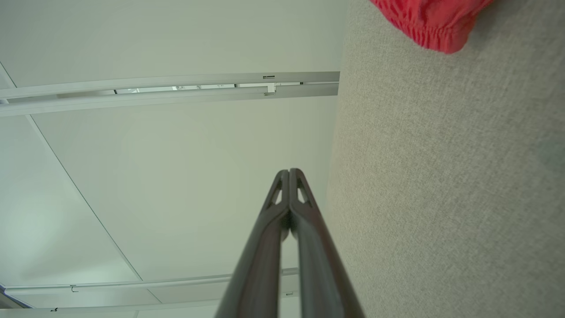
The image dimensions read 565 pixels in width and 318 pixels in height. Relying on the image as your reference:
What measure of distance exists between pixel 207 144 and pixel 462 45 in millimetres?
738

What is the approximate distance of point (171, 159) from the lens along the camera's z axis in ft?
2.561

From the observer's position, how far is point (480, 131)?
0.127 m

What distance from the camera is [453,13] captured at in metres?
0.104

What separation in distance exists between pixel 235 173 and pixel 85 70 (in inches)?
21.85

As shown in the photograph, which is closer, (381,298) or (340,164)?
(381,298)

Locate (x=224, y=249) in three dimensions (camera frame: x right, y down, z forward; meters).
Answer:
(-0.281, 0.449, 1.068)

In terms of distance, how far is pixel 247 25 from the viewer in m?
0.586

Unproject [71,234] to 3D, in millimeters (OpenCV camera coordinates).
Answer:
(-938, 340, 932)

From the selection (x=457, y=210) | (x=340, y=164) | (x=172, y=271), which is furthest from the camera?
(x=172, y=271)

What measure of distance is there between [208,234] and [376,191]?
3.052ft

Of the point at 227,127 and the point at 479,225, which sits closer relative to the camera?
the point at 479,225

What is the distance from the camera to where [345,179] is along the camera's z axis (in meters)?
0.350

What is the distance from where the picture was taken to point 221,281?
1.194 metres

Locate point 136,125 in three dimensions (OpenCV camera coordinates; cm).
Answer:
(-47.5, -10.9, 70.5)

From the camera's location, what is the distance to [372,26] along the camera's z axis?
0.250 m

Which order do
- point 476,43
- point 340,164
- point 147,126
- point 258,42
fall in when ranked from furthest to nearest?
point 147,126 → point 258,42 → point 340,164 → point 476,43

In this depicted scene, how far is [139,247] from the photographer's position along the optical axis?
1015 mm

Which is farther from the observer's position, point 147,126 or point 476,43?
point 147,126

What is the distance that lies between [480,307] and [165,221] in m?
1.045

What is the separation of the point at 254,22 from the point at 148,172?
2.094 feet

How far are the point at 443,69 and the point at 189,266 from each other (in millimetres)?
1293

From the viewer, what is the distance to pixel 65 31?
0.552 meters
